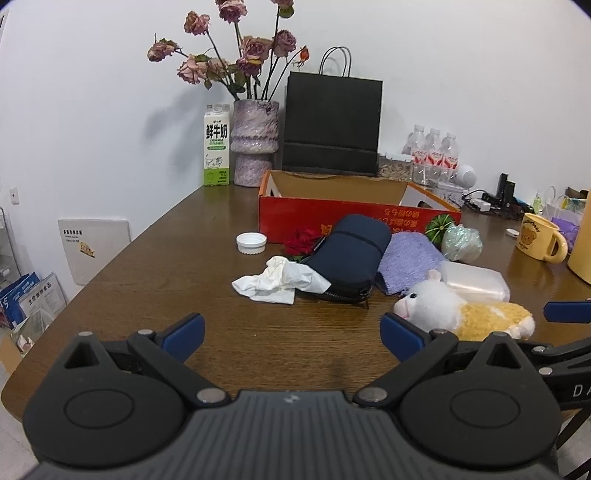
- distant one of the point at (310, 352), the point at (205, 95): The point at (205, 95)
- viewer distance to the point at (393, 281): 30 centimetres
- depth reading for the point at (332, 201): 38 centimetres
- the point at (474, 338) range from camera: 16 centimetres
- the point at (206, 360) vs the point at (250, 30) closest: The point at (206, 360)
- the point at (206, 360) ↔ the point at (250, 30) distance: 88 centimetres
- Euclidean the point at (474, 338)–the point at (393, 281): 14 centimetres
